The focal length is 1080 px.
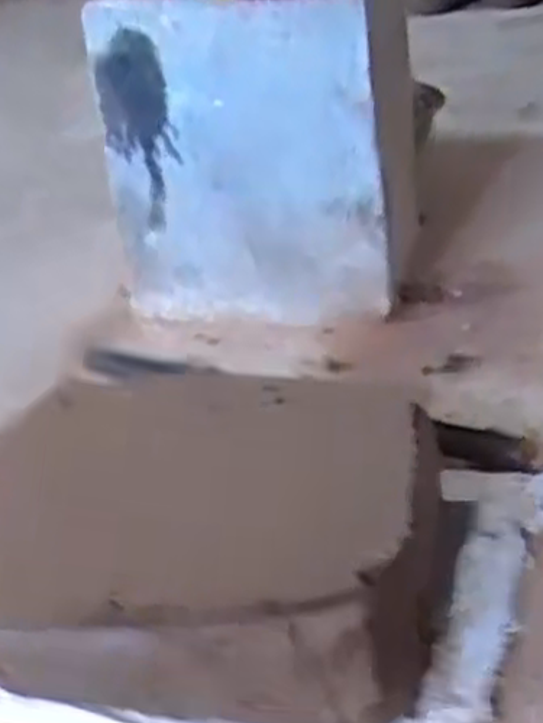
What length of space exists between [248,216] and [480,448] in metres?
0.465

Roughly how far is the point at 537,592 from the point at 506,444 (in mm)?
229

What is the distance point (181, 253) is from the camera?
57.85 inches

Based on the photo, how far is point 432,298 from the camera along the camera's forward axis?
1577 mm

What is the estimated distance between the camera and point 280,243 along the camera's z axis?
143.4 cm

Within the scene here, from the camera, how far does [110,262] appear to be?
1745mm

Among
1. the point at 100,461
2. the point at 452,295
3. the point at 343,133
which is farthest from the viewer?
the point at 452,295

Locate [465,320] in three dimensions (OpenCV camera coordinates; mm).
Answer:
(253, -52, 1438)

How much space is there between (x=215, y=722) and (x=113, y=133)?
85.4cm

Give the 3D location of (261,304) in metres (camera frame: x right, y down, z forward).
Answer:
(-0.014, -0.076, 1.474)

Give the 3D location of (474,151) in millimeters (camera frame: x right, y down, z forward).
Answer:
(387, -400, 2147)

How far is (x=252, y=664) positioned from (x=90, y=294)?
1.057 m

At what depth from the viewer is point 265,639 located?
779 millimetres

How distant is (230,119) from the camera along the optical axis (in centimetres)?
138.1

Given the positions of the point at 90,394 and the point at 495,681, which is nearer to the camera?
the point at 495,681

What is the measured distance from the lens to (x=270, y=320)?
1494 millimetres

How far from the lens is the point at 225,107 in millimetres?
1374

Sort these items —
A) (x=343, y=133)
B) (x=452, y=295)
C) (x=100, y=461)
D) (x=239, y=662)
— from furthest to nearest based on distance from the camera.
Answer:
(x=452, y=295), (x=343, y=133), (x=100, y=461), (x=239, y=662)

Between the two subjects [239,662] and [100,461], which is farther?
[100,461]

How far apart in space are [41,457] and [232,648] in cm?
31.6

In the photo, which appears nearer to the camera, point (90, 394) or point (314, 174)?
point (90, 394)

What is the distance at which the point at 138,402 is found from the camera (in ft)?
3.531

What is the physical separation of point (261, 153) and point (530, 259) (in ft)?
1.557
